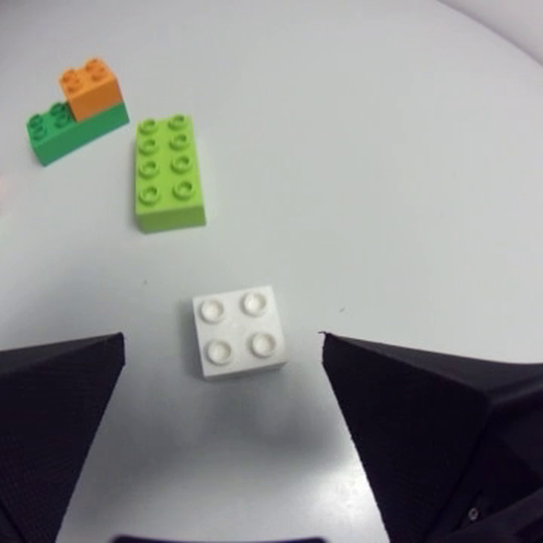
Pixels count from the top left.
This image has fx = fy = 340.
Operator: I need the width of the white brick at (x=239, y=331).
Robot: roughly 0.032 metres
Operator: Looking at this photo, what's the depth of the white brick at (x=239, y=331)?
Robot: roughly 0.126 metres
